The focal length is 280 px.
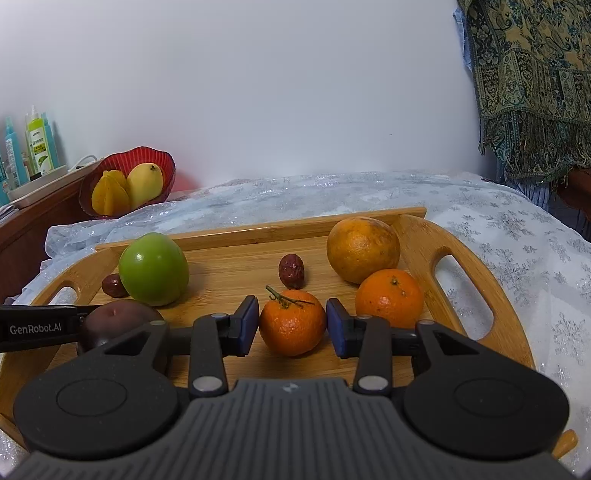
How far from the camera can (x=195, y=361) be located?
0.07 metres

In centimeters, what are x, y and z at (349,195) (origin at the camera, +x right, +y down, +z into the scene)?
(8.1, -6.5, 41.1)

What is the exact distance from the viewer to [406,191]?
1.338 feet

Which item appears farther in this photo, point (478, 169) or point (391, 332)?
point (478, 169)

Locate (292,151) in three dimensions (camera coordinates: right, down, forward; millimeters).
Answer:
(-6, -199, 614)

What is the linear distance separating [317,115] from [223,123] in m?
0.21

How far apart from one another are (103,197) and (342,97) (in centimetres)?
52.3

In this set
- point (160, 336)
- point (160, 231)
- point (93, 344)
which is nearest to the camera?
point (160, 336)

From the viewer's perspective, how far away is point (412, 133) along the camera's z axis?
580 millimetres

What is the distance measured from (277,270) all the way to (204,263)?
77mm

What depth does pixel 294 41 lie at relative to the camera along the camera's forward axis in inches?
19.59

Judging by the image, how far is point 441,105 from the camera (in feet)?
1.78

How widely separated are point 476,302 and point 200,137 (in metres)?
0.62

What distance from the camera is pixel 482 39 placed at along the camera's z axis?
0.42 m

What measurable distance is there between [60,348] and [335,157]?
0.61 m

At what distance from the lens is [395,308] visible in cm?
15.0

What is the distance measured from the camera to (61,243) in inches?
14.06

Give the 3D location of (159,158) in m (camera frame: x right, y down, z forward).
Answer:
(-0.296, -0.175, 0.549)

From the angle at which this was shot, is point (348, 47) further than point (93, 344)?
Yes

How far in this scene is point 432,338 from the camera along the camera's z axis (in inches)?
3.03

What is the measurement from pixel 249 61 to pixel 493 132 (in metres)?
0.54

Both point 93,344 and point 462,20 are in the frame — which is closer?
point 93,344

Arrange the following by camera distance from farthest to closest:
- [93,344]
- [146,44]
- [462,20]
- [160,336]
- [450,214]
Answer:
[146,44] > [462,20] > [450,214] > [93,344] > [160,336]
